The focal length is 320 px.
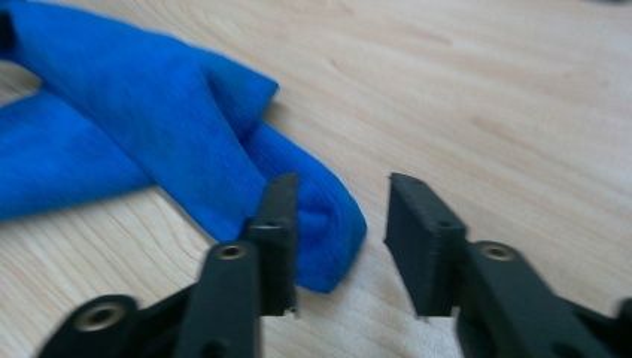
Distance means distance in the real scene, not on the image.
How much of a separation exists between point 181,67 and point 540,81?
0.620 ft

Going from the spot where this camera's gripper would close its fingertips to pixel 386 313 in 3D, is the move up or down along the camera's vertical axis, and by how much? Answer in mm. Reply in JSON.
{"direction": "down", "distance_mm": 43}

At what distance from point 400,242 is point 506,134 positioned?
0.109 m

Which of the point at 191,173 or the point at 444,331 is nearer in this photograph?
the point at 444,331

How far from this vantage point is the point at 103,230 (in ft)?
0.511

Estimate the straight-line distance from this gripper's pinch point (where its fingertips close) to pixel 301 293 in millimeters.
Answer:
44

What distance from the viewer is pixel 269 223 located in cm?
7.4

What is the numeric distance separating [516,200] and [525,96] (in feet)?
0.218

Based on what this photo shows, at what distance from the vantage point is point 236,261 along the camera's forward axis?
0.065 m

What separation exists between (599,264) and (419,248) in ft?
0.326

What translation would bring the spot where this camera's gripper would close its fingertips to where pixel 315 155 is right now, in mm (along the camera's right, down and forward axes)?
(-9, -21, 54)

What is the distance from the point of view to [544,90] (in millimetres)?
173

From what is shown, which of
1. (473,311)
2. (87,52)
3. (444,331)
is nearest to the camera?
(473,311)

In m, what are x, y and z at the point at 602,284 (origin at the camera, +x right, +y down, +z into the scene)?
(0.109, 0.039, 0.121)

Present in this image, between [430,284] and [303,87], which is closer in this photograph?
[430,284]

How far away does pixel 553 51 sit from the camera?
187 millimetres

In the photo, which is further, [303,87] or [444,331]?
[303,87]

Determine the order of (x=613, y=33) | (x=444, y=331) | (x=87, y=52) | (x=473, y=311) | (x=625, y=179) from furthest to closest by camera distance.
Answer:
(x=613, y=33) → (x=87, y=52) → (x=625, y=179) → (x=444, y=331) → (x=473, y=311)

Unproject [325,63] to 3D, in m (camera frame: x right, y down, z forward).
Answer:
(0.007, -0.073, 0.203)

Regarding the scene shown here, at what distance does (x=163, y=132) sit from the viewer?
15.1 cm

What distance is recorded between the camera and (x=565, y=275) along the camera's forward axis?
12.4cm

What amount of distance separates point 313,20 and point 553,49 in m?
0.151

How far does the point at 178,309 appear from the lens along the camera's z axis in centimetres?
6.3

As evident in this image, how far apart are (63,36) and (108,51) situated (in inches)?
1.23

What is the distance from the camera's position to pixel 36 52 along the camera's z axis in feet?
0.573

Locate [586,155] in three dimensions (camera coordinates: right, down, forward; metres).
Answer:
(0.127, -0.011, 0.150)

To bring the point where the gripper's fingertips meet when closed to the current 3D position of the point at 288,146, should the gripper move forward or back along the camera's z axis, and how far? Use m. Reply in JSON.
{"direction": "forward", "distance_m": 0.037}
